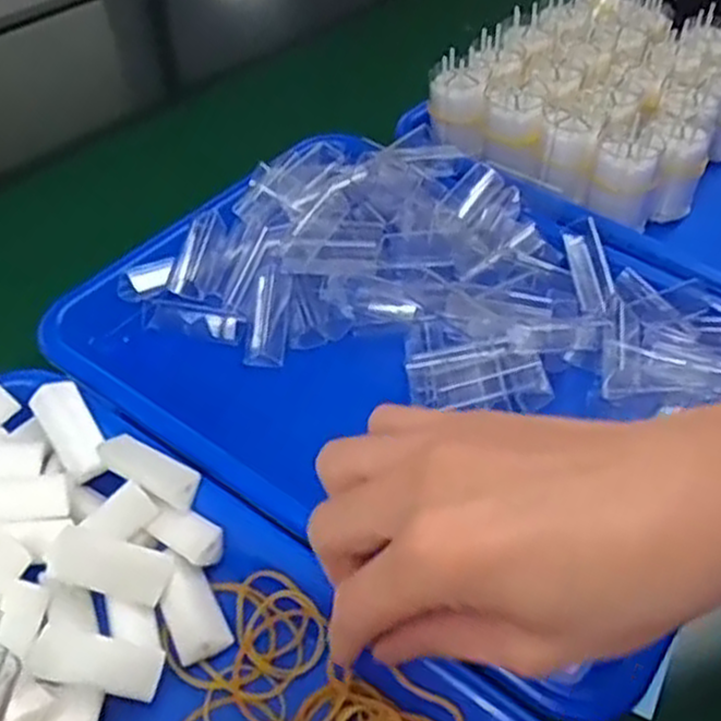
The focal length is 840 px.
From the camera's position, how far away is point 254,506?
0.362 metres

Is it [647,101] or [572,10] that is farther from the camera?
[572,10]

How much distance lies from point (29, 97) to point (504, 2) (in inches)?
37.86

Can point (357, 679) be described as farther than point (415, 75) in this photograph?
No

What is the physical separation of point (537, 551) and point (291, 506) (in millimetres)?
149

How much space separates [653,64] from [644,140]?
0.103 metres

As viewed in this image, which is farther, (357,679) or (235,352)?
(235,352)

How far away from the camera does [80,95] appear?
164.5 cm

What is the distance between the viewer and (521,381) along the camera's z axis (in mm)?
414

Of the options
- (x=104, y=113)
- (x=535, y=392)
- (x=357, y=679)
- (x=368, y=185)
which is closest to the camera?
(x=357, y=679)

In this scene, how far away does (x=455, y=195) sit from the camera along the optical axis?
1.656ft

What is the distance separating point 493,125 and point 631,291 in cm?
14.5

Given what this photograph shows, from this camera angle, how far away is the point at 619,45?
565 millimetres

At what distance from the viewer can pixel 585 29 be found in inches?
22.64

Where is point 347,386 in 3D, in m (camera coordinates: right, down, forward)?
(-0.007, 0.013, 0.436)

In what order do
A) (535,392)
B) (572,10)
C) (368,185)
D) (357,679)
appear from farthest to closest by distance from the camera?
(572,10) > (368,185) > (535,392) > (357,679)

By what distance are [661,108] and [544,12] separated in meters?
0.132

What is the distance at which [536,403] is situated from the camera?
1.365 ft

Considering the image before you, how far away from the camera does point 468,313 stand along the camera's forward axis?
1.393 feet

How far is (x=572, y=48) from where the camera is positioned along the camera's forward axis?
1.818 ft

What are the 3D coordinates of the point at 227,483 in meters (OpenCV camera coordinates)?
(-0.057, 0.053, 0.370)

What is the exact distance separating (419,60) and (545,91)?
93.2cm

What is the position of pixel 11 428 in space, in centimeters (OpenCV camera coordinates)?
(-16.0, 3.1, 39.6)
